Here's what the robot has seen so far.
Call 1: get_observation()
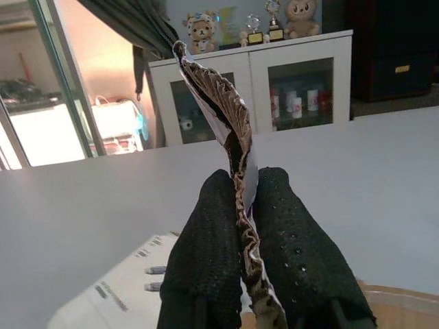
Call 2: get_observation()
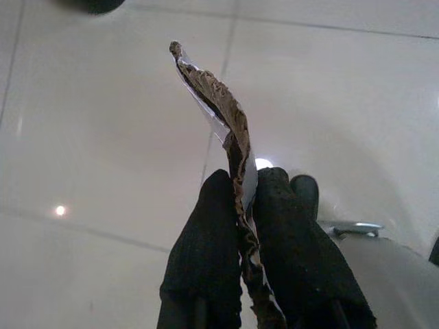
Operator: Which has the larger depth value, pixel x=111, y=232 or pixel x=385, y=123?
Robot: pixel x=111, y=232
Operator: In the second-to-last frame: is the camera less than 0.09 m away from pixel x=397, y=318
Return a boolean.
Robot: false
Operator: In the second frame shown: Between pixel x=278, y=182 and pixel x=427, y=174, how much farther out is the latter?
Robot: 0.432 m
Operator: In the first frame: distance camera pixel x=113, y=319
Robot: 0.185 m
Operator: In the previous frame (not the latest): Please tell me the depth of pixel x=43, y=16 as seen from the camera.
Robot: 1.197 m
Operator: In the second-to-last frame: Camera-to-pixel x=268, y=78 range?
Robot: 0.960 m
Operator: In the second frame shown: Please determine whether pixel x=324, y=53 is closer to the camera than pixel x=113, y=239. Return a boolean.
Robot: true
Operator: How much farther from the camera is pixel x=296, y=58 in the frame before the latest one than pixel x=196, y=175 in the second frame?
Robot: 0.353 m
